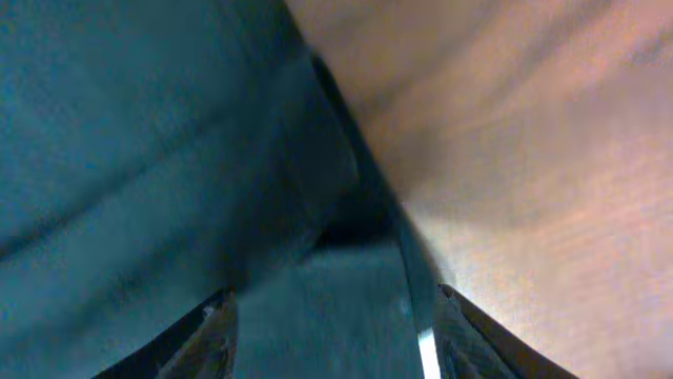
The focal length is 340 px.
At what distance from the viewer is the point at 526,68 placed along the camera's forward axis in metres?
0.113

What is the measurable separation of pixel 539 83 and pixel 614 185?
46mm

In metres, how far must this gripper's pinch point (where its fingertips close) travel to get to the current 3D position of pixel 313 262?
0.033

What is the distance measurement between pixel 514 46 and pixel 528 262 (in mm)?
77

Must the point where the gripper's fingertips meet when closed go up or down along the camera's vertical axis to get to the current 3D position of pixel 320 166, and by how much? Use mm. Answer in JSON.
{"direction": "up", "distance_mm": 42}

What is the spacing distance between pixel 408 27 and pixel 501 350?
97 millimetres

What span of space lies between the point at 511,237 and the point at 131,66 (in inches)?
5.81

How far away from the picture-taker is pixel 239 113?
118mm

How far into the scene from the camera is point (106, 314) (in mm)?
131

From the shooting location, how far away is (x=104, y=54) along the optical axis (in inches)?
4.54

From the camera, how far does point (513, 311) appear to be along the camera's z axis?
5.16 inches

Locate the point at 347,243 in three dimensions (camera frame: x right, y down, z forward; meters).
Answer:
(0.005, 0.020, 0.125)

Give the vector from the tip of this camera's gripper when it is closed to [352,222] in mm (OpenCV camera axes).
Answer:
(7, -22, 30)

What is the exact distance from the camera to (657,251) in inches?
4.83

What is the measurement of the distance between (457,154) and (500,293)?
2.23 inches

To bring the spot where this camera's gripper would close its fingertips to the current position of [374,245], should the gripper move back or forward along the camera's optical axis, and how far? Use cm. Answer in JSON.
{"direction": "forward", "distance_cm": 3.1}

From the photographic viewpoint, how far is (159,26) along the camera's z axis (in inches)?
4.46

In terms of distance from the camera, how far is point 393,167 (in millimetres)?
123

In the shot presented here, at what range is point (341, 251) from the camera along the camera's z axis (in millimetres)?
125

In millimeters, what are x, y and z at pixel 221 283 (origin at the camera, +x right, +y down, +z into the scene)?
(-42, 36, 129)

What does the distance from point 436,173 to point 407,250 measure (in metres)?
0.031

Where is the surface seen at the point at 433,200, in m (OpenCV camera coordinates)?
(0.036, 0.005, 0.124)
